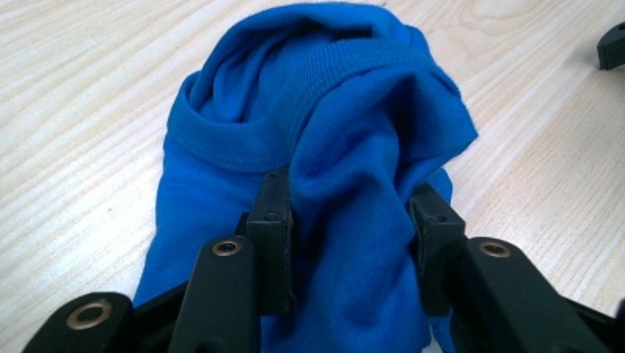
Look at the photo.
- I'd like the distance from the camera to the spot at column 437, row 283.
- ~79 mm
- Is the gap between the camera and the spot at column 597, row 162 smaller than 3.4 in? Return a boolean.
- false
